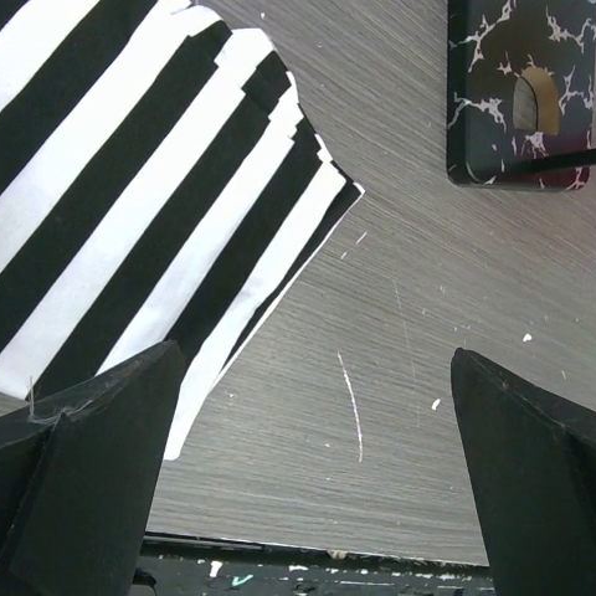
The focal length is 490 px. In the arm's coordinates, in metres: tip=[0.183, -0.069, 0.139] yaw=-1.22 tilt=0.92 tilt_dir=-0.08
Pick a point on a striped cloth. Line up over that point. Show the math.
Striped cloth: pixel (133, 183)
Going straight down, the gripper lands at: (206, 317)
Gap right in the picture ≈ -0.034 m
Gap up in the picture ≈ 0.066 m
Picture right, in the arm's axes = (cos(yaw), sin(yaw)) = (cos(-1.22), sin(-1.22)) = (0.344, -0.939)
Picture up, in the arm's axes = (-sin(yaw), cos(yaw)) = (0.939, 0.344)
Move = gap right * picture right + gap up * picture up = -0.034 * (0.344, -0.939) + 0.066 * (0.939, 0.344) = (0.050, 0.055) m
New position = tip + move = (0.183, -0.069) + (0.050, 0.055) = (0.233, -0.014) m
Length of the move = sqrt(0.050^2 + 0.055^2) = 0.074 m
Lined up before the move (within 0.02 m)? 0.074 >= 0.02, so no
